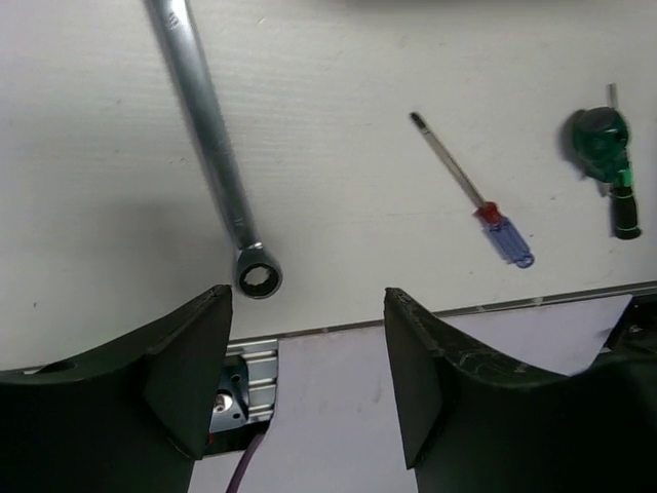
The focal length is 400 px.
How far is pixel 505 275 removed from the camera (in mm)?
353

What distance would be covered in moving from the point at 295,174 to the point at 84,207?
121mm

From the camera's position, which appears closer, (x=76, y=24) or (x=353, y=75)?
(x=76, y=24)

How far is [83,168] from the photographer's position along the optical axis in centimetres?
21.4

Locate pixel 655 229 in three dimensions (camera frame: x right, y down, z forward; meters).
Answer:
(0.326, -0.020, 0.388)

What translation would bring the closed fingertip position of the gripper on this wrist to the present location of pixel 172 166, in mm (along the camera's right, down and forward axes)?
(-78, -64, 77)

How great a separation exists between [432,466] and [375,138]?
0.685ft

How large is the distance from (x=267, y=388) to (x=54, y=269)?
0.179 metres

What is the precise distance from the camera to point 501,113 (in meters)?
0.275

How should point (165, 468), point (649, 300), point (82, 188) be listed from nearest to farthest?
point (165, 468) → point (82, 188) → point (649, 300)

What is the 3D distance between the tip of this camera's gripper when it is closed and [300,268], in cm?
13.6

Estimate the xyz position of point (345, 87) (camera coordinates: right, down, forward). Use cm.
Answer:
(1.4, -9.5, 23.5)

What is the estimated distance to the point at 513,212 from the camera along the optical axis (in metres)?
0.322

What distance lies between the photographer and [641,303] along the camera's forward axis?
43.0 centimetres

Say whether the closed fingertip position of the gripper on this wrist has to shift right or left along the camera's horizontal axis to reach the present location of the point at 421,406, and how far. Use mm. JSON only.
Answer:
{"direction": "right", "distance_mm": 28}

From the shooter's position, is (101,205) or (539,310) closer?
(101,205)

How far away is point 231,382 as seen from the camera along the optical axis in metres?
0.306

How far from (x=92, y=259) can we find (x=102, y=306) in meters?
0.034

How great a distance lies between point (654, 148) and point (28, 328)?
0.489 m

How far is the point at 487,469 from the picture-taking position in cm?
6.1

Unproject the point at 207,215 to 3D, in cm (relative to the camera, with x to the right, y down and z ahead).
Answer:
(-6.9, -2.1, 24.6)

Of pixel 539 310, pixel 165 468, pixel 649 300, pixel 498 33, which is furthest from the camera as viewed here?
pixel 649 300

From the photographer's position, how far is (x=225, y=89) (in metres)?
0.217

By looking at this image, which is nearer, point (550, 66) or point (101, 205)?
point (101, 205)

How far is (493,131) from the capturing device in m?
0.280

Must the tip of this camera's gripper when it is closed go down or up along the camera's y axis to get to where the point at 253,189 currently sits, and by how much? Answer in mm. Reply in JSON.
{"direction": "up", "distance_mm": 54}

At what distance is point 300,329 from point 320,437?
0.134 metres
